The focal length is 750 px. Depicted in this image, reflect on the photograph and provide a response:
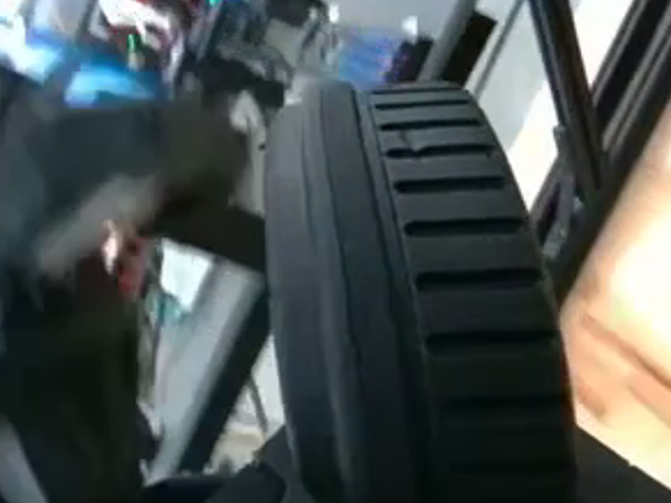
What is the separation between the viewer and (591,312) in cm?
50.8

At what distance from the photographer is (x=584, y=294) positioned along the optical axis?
52.0 cm

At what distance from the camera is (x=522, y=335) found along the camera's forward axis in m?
0.07

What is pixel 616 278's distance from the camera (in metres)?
0.50

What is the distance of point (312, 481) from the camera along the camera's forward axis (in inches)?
2.71

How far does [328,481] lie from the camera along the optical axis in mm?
67

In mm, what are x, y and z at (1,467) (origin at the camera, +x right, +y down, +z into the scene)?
(-69, 45, 153)

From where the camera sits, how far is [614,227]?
20.41 inches

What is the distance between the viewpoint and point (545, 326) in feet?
0.21

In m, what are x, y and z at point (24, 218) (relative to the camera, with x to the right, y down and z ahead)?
(-0.061, -0.006, 0.147)

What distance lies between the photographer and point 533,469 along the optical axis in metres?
0.06
